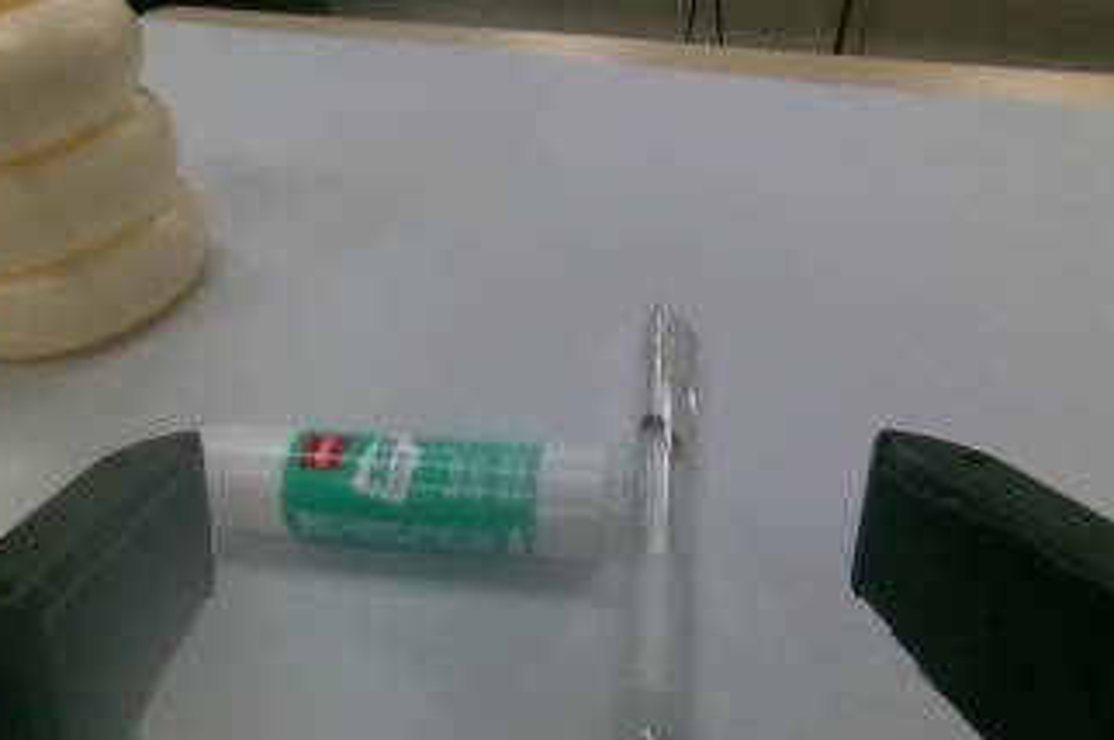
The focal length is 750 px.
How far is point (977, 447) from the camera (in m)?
0.181
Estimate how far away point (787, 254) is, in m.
0.250
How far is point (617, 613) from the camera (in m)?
0.159
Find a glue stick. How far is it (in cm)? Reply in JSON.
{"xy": [409, 496], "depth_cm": 16.2}
